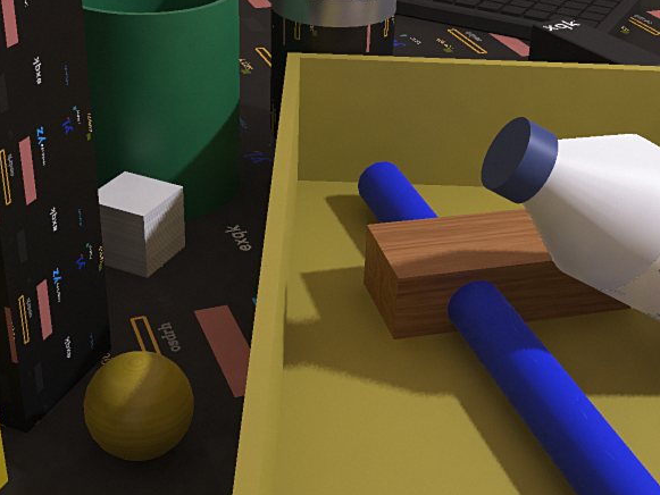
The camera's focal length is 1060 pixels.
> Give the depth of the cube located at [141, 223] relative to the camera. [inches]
19.3
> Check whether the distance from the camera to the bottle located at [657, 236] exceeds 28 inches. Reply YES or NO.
NO
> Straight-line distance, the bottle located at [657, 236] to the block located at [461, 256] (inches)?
3.9
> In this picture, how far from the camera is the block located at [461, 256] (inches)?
18.3
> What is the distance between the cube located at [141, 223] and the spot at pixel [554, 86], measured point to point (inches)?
9.0
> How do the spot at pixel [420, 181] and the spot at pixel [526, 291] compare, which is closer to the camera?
spot at pixel [526, 291]
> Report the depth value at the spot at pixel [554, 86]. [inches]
22.0
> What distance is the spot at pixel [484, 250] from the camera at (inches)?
18.5
